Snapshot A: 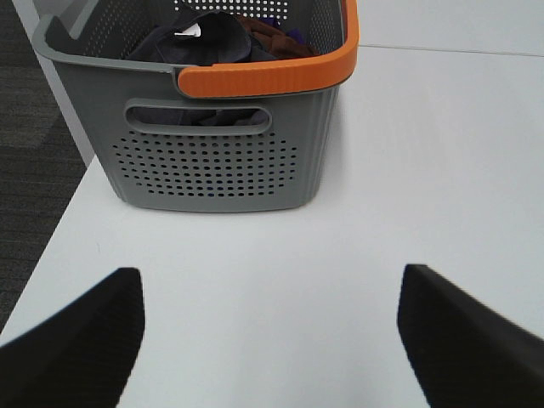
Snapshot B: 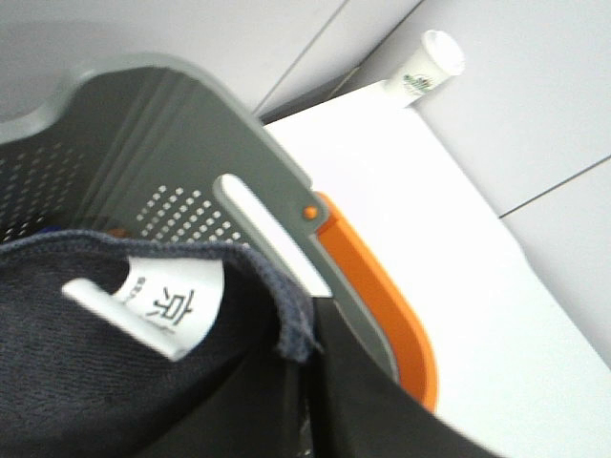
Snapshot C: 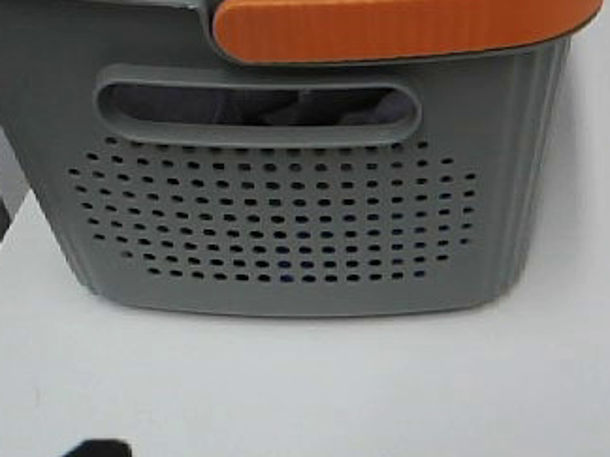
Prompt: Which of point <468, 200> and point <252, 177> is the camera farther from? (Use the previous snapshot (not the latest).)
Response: point <468, 200>

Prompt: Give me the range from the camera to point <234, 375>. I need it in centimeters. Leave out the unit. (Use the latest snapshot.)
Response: 44.3

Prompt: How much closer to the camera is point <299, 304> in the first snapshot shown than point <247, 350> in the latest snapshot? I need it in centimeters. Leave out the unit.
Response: 6.4

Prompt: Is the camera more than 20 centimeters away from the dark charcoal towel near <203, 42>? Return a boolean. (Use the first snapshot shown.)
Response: True

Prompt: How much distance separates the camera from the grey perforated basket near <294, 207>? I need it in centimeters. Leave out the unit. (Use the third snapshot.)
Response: 39.4

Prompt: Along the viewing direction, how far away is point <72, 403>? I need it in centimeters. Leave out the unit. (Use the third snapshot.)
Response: 44.0

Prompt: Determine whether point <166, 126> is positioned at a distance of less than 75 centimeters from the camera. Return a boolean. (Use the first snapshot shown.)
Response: True

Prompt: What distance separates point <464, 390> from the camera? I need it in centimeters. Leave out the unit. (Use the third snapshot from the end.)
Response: 8.7

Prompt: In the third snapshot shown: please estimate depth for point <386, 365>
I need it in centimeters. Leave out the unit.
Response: 43.9

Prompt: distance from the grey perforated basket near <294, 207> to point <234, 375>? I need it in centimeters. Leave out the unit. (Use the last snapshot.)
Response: 9.6

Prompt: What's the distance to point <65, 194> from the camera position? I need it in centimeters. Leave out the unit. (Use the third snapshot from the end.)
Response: 136.0

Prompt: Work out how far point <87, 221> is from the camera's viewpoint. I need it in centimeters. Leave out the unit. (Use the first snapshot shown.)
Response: 45.2

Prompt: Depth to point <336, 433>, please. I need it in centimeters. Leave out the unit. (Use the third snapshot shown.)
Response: 41.5

